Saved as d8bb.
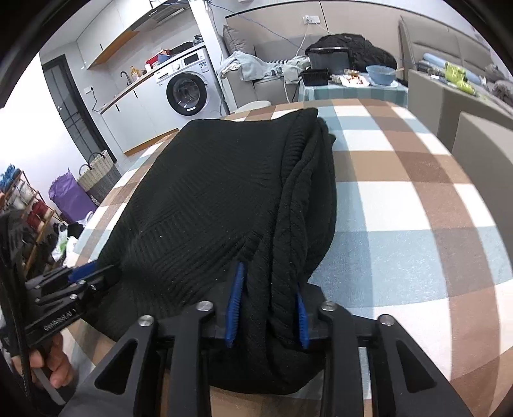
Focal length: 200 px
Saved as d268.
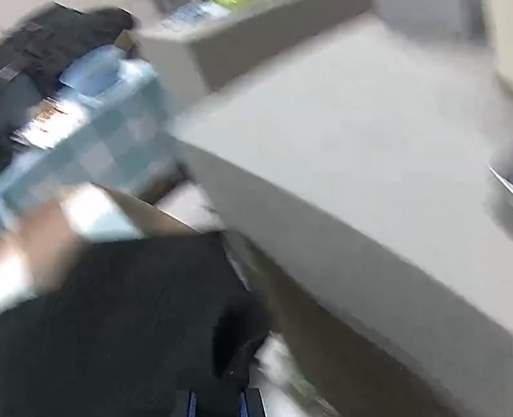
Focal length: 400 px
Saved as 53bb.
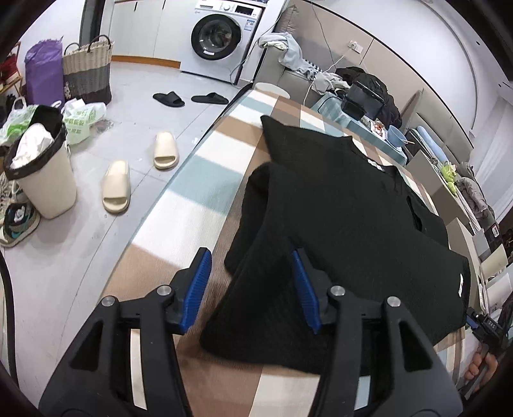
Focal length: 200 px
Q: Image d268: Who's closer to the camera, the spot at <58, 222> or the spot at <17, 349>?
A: The spot at <17, 349>.
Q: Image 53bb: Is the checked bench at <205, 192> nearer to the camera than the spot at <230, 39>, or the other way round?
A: The checked bench at <205, 192>.
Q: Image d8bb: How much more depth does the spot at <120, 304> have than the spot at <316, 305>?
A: Approximately 5.8 cm.
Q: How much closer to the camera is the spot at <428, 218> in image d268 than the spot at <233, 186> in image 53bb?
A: 10.4 cm.
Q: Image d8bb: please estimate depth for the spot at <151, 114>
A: Approximately 211.8 cm.
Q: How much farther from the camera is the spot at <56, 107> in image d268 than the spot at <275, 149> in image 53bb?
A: 83.1 cm.
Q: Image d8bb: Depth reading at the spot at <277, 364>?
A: Approximately 8.0 cm.
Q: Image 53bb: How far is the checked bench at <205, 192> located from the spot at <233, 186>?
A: Approximately 3.9 cm.
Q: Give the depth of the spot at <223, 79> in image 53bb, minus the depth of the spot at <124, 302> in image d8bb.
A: 178.4 cm.
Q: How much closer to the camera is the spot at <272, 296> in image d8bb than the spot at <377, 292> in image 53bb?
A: 8.7 cm.
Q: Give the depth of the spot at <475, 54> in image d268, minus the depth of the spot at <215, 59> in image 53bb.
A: -144.0 cm.
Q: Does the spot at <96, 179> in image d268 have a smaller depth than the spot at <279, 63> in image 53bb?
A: Yes.
